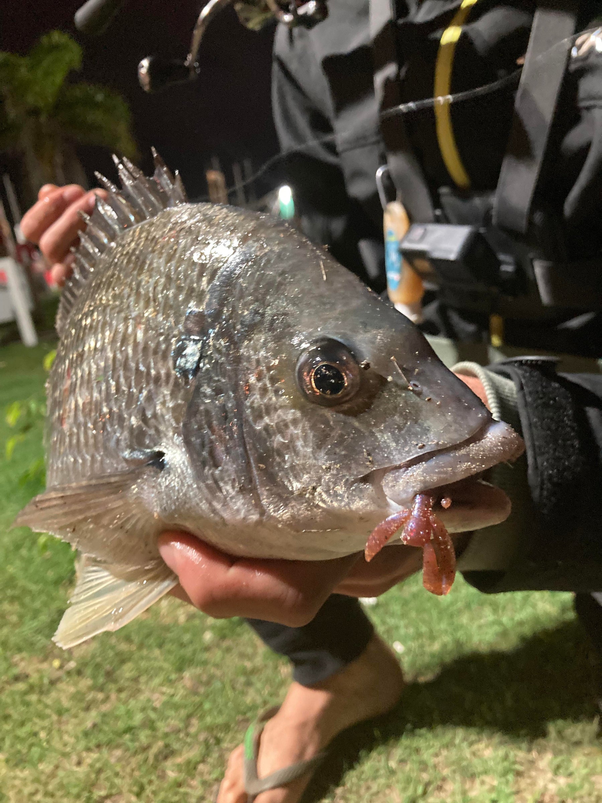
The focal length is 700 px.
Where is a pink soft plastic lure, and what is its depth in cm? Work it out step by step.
Pixel: (423, 538)
Edge pixels: (395, 513), (453, 583)
Apparent size = sqrt((453 - 395)**2 + (583 - 513)**2) = 91 px
Actual size ~ 4.0 cm
Distance from the camera = focal length * actual size / apparent size = 700 * 4.0 / 91 = 30.8 cm
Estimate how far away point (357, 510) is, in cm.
32.6
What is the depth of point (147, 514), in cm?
39.9
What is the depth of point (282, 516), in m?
0.346
